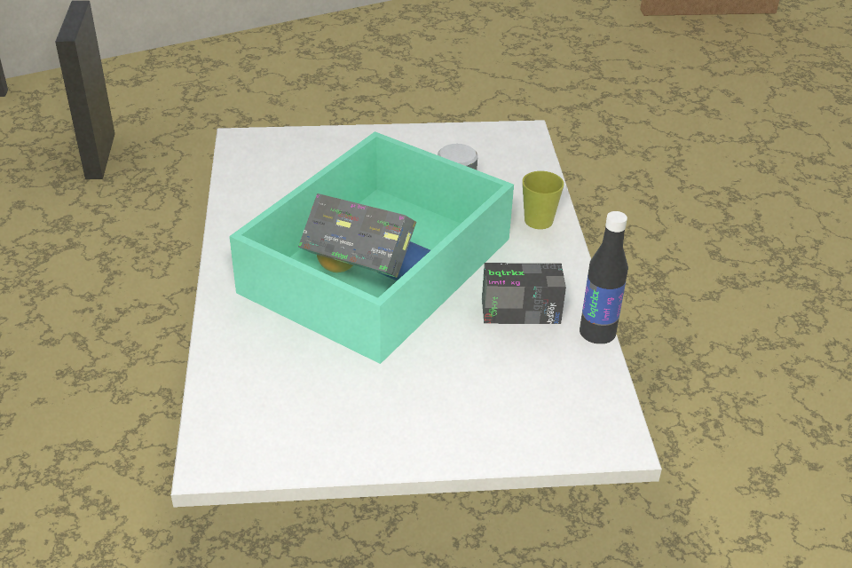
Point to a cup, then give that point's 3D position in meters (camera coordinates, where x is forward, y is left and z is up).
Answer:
(541,198), at (1.890, -0.207, 0.153)

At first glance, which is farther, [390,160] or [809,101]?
[809,101]

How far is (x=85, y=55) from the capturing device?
3118mm

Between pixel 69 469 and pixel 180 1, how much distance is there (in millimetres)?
2117

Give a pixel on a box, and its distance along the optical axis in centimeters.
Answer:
[358, 234], 171.0 centimeters

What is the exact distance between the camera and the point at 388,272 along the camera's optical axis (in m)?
1.67

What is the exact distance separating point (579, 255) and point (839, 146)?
6.673 ft

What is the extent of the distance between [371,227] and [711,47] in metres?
2.79

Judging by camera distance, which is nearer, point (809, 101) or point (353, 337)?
point (353, 337)

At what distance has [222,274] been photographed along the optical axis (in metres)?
1.82

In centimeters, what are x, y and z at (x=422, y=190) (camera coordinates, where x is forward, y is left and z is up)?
(196.1, 0.7, 17.4)

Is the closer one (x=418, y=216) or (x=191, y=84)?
(x=418, y=216)

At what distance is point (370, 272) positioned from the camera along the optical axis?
1833mm

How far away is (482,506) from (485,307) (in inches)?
30.23

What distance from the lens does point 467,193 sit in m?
1.90

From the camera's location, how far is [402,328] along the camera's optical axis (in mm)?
1680

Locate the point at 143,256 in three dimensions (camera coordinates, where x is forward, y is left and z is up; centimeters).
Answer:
(300.0, 80.2, 7.9)

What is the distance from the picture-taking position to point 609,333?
1.70 metres

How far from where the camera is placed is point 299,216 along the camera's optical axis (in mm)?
1837
